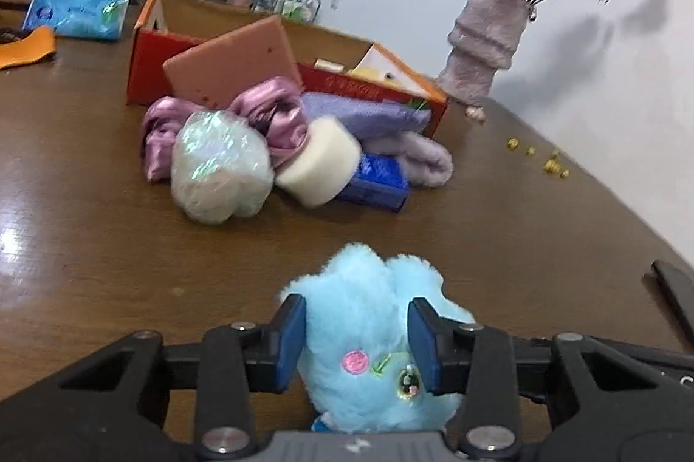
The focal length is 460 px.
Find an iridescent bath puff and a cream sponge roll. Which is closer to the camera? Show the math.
Iridescent bath puff: at (220, 174), depth ≈ 25.8 cm
Cream sponge roll: at (317, 168), depth ≈ 30.4 cm
Depths: 25.8 < 30.4
Answer: iridescent bath puff
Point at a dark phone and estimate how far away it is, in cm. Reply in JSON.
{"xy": [688, 305], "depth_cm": 42.7}
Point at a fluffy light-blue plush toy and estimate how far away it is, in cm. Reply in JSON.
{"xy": [369, 338], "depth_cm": 13.9}
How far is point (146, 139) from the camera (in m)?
0.283
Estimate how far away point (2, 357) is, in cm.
13.9
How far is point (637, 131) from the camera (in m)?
0.732
